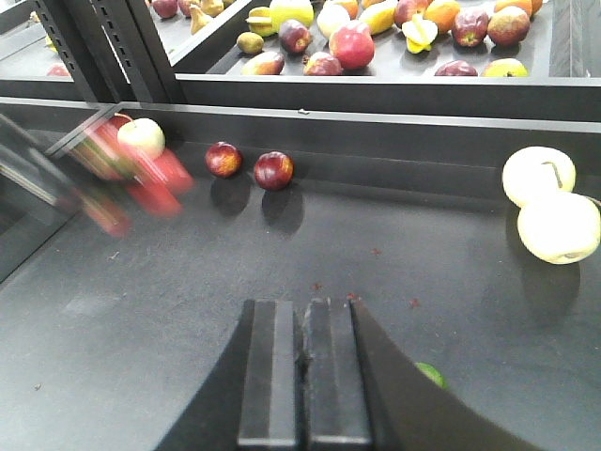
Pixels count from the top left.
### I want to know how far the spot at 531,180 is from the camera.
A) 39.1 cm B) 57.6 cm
B

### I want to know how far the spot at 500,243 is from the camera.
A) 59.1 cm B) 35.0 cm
A

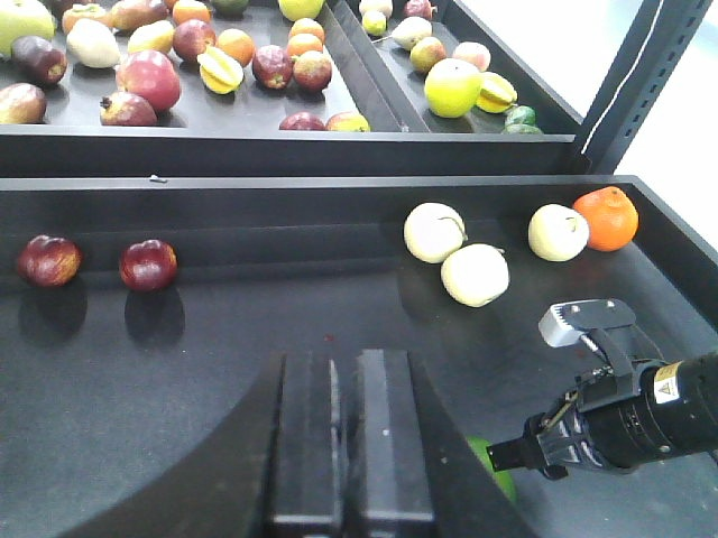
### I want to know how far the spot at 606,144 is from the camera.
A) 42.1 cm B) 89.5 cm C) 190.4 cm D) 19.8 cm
B

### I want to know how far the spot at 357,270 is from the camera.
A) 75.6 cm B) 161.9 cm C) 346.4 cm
A

